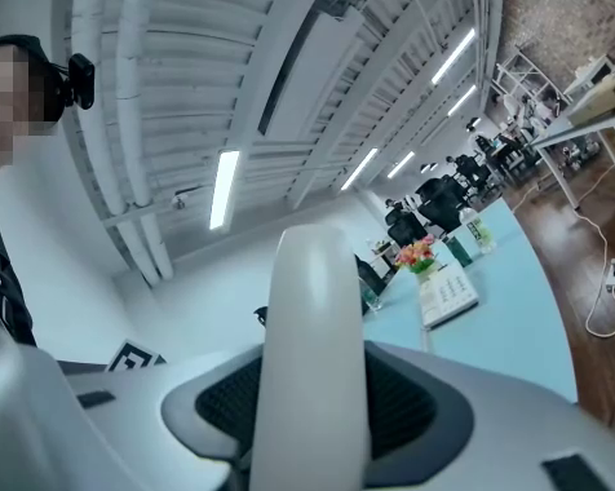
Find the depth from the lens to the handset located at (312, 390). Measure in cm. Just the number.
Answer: 7.2
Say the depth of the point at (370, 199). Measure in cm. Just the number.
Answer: 488.9
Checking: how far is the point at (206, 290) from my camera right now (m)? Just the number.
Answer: 2.756
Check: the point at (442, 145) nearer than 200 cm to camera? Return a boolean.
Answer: false
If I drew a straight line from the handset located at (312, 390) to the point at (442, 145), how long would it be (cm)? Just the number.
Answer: 573.8
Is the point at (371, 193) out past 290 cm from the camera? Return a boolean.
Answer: true
